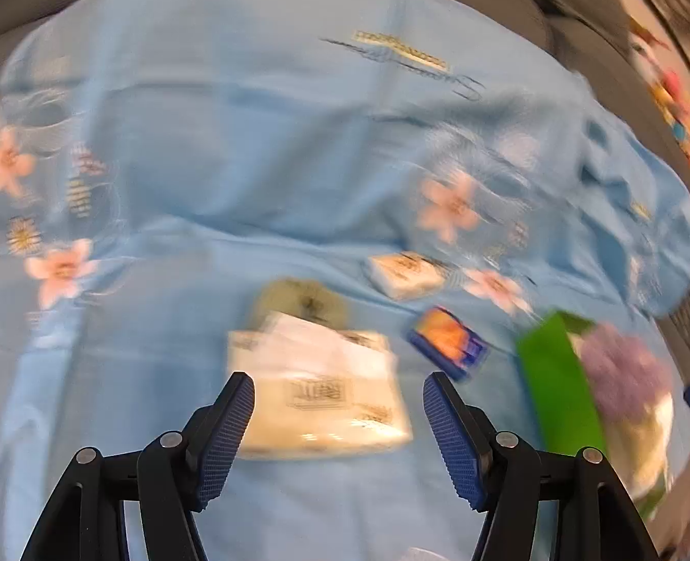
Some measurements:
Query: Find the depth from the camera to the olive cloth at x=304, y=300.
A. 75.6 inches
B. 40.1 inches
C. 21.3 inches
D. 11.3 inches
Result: D
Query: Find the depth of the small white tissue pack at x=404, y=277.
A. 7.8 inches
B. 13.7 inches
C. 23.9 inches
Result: B
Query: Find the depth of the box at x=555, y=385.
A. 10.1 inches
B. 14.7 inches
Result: A
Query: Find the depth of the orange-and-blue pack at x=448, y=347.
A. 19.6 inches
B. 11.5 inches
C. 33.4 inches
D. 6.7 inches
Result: B
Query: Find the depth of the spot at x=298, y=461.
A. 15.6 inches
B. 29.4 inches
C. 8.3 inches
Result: C
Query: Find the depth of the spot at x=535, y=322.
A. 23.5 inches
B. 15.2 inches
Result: B
